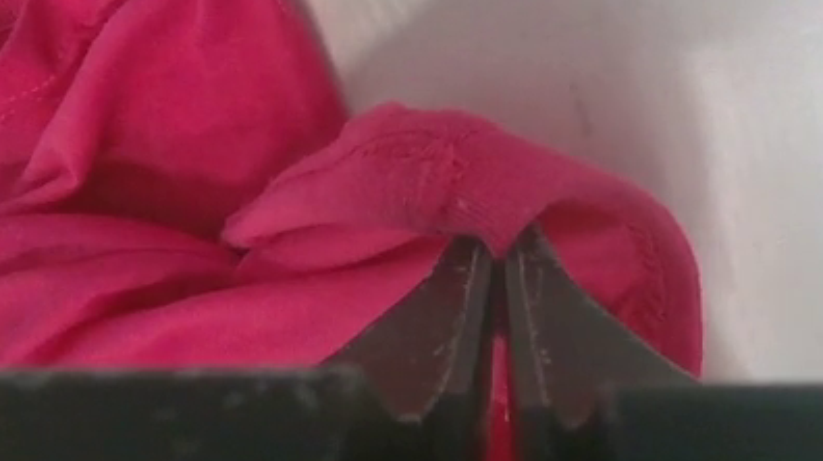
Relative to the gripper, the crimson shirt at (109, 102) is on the left.
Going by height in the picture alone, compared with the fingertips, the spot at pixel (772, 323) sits lower.
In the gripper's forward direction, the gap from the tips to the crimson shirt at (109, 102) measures 3.4 cm.
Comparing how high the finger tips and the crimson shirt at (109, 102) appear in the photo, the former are lower.
